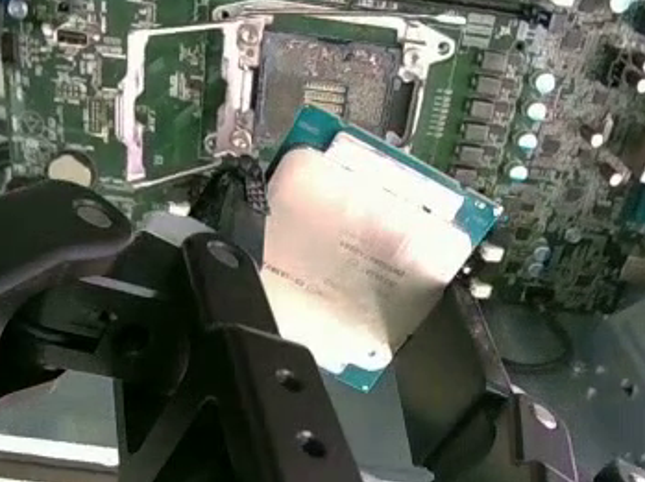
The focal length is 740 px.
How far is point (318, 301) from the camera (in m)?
0.159
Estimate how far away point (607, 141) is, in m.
0.330
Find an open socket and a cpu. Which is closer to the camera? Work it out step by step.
Open socket: pixel (320, 80), depth ≈ 31.8 cm
Cpu: pixel (377, 244), depth ≈ 15.1 cm
Compare the depths: 15.1 < 31.8
Closer to the camera: cpu
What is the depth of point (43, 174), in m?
0.348
